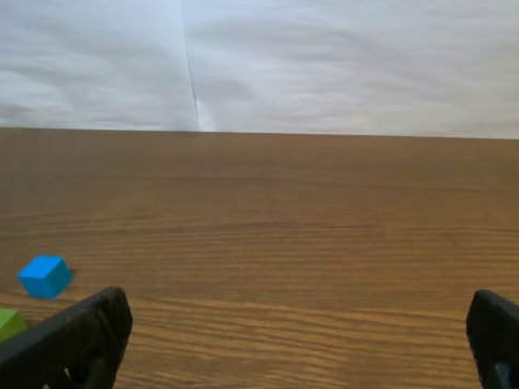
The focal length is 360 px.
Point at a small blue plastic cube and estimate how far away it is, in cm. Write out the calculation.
Pixel: (44, 276)
Edge pixels: (32, 261), (60, 292)
Apparent span = √((60 - 32)² + (292 - 261)²) = 42 px
True span ≈ 3.7 cm
Distance from the camera = focal length · true span / apparent span = 360 · 3.7 / 42 = 31.7 cm
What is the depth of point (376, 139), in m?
0.61
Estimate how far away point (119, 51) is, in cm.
58.5
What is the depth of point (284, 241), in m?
0.39
